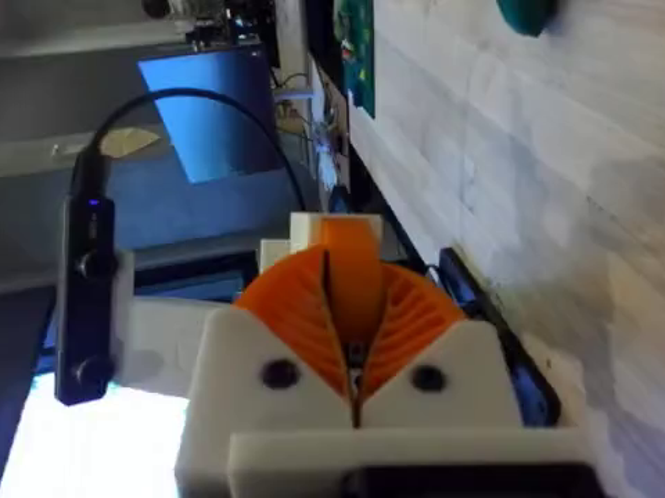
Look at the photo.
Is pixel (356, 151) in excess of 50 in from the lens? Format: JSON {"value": false}
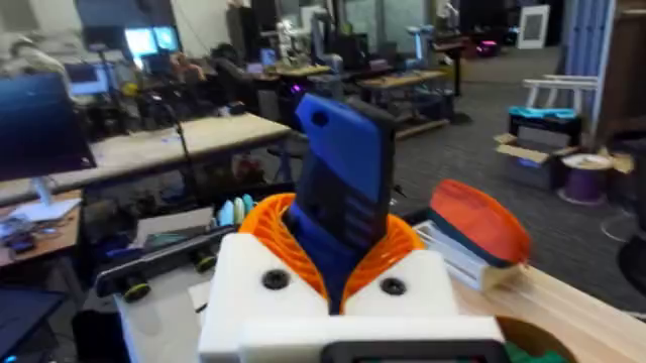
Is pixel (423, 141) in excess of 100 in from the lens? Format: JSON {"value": true}
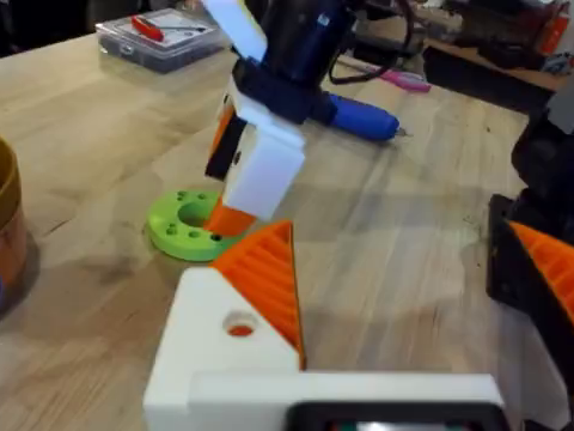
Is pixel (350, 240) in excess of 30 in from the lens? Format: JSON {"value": false}
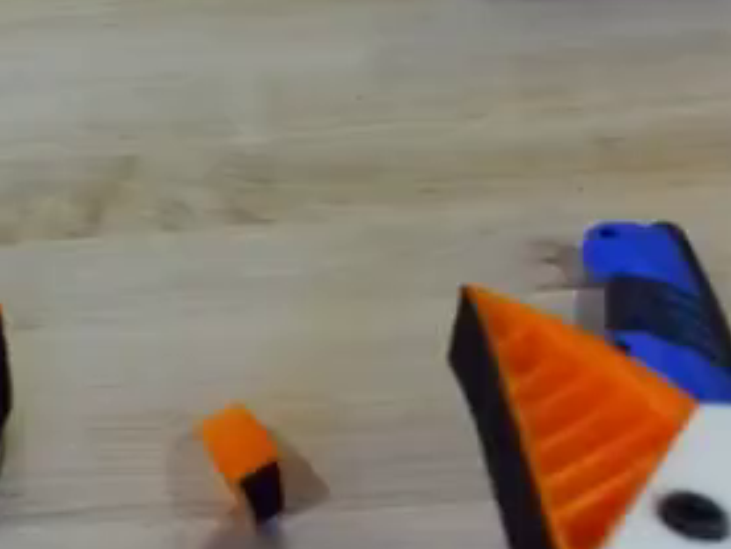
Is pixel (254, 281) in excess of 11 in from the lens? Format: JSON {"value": true}
